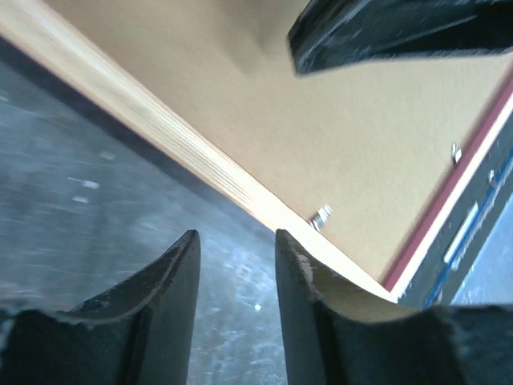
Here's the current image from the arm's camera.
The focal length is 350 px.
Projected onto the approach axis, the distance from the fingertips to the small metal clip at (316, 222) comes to 4.1cm.
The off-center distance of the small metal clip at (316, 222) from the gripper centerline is 4.9cm right.
